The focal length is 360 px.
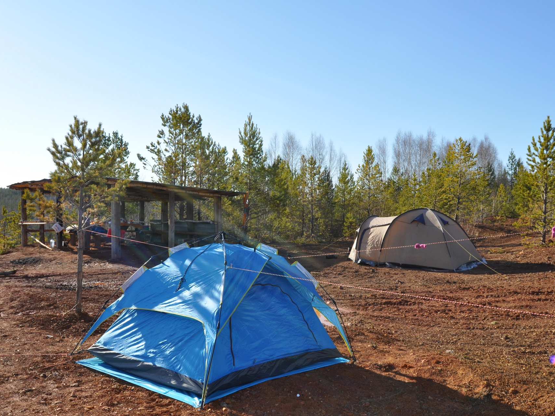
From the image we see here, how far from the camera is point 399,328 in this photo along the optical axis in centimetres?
668

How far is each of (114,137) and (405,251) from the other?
69.5 ft

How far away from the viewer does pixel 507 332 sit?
6.09m

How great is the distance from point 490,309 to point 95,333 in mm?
7708

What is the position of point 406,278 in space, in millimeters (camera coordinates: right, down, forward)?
(4184, 2286, 11534)

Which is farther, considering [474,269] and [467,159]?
[467,159]

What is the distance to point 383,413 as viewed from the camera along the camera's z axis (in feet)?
12.1

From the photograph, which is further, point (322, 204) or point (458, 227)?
point (322, 204)

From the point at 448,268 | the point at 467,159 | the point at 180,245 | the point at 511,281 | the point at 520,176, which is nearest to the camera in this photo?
the point at 180,245

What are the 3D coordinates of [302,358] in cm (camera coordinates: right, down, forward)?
(32, 196, 468)

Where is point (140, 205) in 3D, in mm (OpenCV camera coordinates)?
(-8391, -170, 22305)

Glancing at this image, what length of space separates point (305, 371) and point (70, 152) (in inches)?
237

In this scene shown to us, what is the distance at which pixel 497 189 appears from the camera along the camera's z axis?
4286 cm

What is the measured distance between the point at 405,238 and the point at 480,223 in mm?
22991

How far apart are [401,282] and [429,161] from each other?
949 inches

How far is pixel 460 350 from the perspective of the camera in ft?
17.5

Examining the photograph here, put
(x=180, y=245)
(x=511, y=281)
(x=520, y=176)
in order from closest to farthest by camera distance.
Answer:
(x=180, y=245), (x=511, y=281), (x=520, y=176)

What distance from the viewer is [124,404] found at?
12.5 feet

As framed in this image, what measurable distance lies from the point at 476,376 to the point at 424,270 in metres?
9.07

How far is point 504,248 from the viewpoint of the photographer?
18.0 meters

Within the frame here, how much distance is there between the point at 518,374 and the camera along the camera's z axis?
4.39m

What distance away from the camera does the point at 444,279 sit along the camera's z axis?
11.2 m
